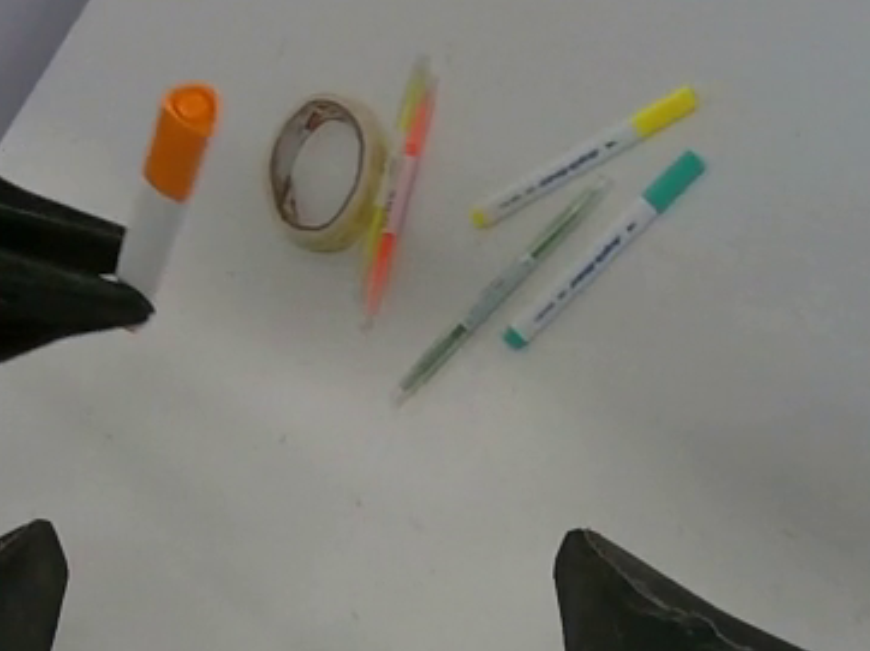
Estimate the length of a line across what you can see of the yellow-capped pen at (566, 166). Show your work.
Physical size ~ 12.1 cm
Opposite edges: (474, 219), (696, 94)
Size in pixels = sqrt((696 - 474)**2 + (219 - 94)**2) = 255 px
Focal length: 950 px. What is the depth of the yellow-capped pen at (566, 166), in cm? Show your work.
Depth = focal length * physical size / size in pixels = 950 * 12.1 / 255 = 45.1 cm
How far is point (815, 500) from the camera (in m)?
0.373
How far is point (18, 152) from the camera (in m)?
0.779
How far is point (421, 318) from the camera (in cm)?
50.4
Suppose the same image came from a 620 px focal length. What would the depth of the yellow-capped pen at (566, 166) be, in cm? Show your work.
Depth = focal length * physical size / size in pixels = 620 * 12.1 / 255 = 29.4 cm
